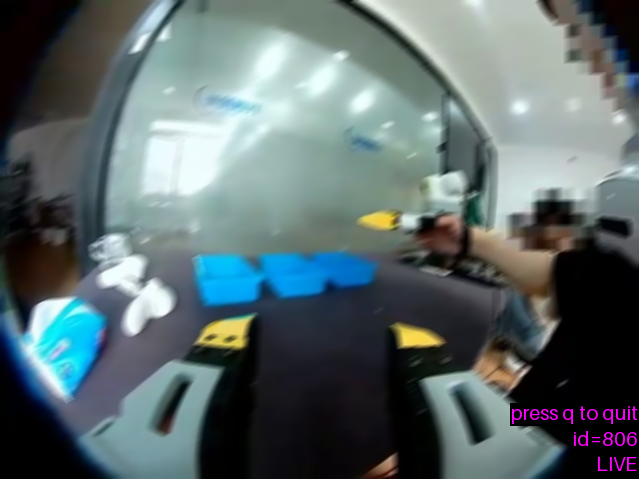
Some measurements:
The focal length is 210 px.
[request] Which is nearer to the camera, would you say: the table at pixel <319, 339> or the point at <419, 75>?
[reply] The table at pixel <319, 339>.
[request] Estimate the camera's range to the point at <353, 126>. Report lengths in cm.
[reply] Approximately 88.4 cm.
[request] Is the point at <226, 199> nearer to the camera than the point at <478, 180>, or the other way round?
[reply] The point at <226, 199>.
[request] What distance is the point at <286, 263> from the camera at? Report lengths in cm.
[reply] Approximately 56.9 cm.
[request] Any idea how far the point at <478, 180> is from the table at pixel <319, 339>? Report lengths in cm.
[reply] Approximately 127.6 cm.
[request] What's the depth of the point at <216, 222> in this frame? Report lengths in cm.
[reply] Approximately 63.8 cm.
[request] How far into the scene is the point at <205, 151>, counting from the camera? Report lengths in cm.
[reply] Approximately 56.8 cm.
